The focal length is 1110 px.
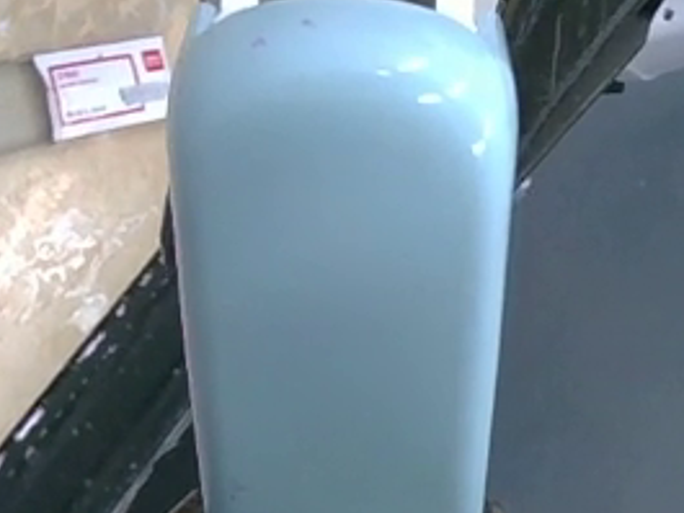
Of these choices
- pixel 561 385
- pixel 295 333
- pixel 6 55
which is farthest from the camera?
pixel 561 385

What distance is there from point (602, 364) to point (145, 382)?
349 millimetres

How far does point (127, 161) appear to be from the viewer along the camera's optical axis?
0.545 m

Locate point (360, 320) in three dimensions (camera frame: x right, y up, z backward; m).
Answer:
(0.002, -0.006, -0.094)

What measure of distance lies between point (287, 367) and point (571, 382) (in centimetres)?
66.8

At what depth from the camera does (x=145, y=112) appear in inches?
21.18

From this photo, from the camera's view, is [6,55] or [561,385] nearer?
[6,55]

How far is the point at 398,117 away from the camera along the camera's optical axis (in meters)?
0.084

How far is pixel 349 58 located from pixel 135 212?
47.6 cm

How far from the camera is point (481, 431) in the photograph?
10.3 cm

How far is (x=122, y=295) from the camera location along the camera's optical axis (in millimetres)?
543

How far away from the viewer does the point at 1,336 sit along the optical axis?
0.505 metres

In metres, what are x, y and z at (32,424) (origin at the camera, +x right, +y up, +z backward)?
(-0.141, -0.077, -0.512)

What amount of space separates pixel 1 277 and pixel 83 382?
63 millimetres

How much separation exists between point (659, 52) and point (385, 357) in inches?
17.50

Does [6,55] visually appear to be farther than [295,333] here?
Yes

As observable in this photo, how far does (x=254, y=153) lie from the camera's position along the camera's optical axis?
0.086 metres

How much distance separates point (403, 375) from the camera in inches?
3.83

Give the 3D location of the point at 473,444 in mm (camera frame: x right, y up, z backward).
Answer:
(12, -18, -102)

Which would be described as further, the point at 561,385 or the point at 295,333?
the point at 561,385

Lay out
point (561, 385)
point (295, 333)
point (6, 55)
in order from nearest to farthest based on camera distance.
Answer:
point (295, 333) < point (6, 55) < point (561, 385)

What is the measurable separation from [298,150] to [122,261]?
470mm

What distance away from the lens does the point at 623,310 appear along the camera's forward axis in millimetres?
775
